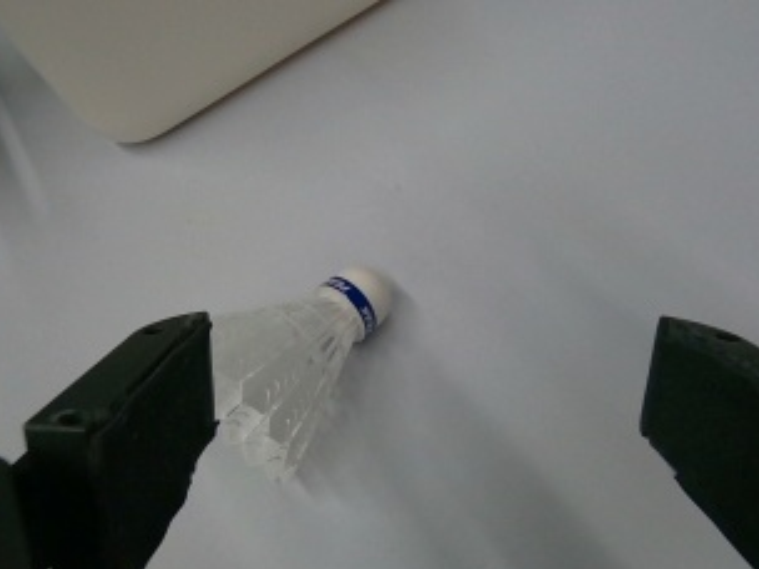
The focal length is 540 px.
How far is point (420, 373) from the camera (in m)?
0.202
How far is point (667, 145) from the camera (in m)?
0.234
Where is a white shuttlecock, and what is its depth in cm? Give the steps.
Location: (280, 343)
Edge pixels: (225, 317), (335, 382)
Size in the image = √((335 - 225)² + (382 - 317)²) = 128 px
Actual size ≈ 4.3 cm
Depth = focal length · actual size / size in the image = 540 · 4.3 / 128 = 18.1 cm
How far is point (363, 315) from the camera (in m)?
0.197
